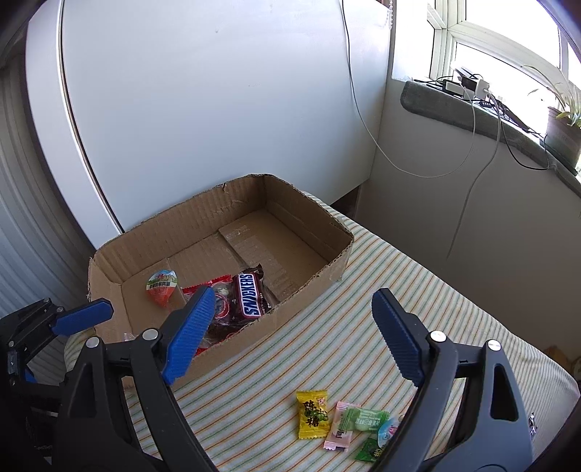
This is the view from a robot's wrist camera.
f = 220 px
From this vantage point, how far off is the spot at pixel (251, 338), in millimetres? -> The camera is 170 millimetres from the spot at pixel (251, 338).
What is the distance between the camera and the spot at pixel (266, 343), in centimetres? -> 19.0 centimetres or so.
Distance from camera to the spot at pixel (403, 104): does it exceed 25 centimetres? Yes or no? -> Yes
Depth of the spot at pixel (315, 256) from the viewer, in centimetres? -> It's about 26.3 centimetres away.
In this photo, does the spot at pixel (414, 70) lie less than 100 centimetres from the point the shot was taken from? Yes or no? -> Yes
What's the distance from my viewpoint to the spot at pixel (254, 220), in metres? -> The depth is 0.303 metres.
